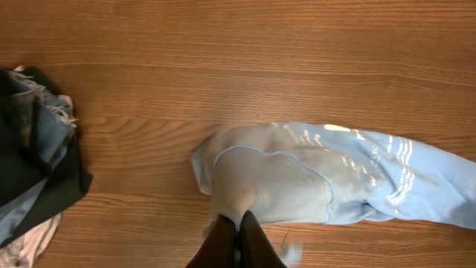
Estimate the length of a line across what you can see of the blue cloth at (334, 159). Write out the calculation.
Physical size ≈ 16.1 cm
Endpoints: (333, 223), (335, 125)
Size in pixels = sqrt((335 - 333)^2 + (223 - 125)^2) = 98 px
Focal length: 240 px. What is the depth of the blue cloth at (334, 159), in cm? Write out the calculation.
Distance = focal length * physical size / size in pixels = 240 * 16.1 / 98 = 39.4 cm
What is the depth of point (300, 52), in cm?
41.9
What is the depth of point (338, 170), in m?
0.389
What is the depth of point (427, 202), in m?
0.395
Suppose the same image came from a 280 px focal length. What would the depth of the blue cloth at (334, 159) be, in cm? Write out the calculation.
Distance = focal length * physical size / size in pixels = 280 * 16.1 / 98 = 46.0 cm
